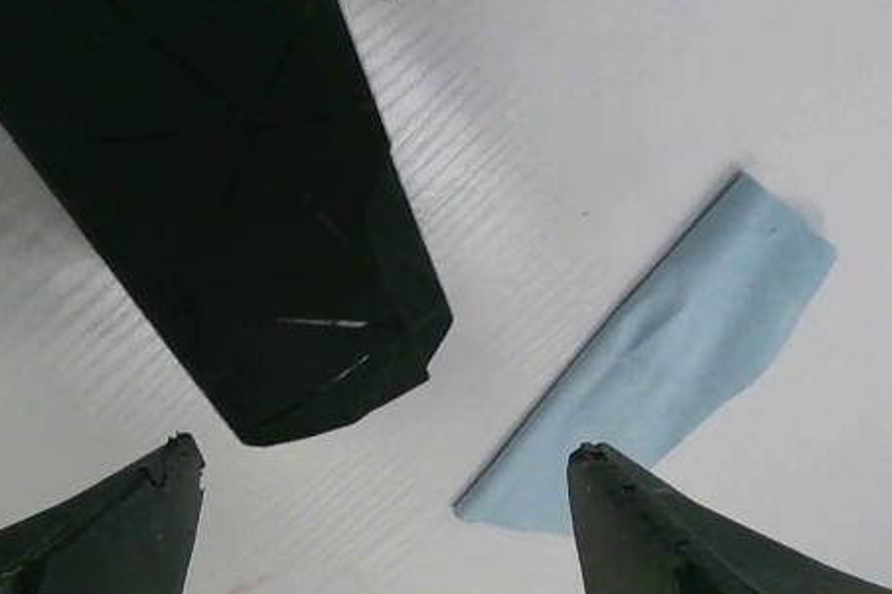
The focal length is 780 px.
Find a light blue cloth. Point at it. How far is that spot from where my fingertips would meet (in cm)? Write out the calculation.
Where the fingertips would meet: pixel (388, 458), depth ≈ 14.9 cm
Light blue cloth: pixel (703, 326), depth ≈ 23.5 cm
Forward = object depth - fingertip depth = 23.5 - 14.9 = 8.6 cm
Right of the fingertips ≈ 9.2 cm
Down from the fingertips ≈ -2.9 cm
Distance = √(forward² + right² + down²) = √(8.6² + 9.2² + (-2.9)²) = 12.9 cm
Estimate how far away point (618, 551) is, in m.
0.11
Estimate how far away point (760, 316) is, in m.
0.24
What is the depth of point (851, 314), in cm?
26.6
